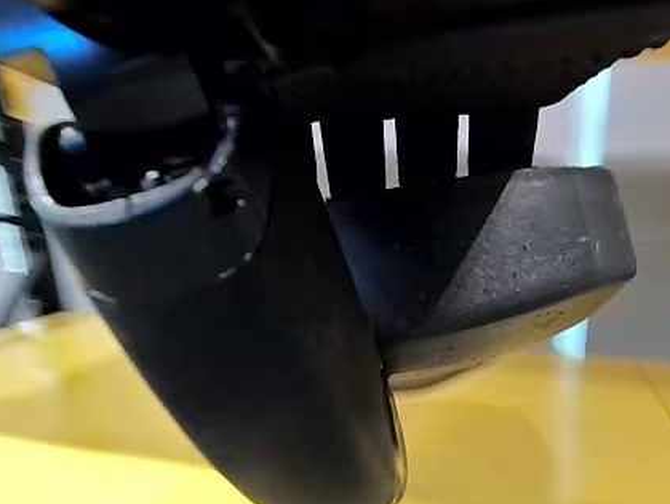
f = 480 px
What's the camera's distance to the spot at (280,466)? Around 6.9 centimetres.
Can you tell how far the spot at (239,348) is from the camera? I'd estimate 6.2 centimetres.
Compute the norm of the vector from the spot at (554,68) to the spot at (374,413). Best guess: 5.6 centimetres.
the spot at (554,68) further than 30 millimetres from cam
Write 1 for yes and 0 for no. 1
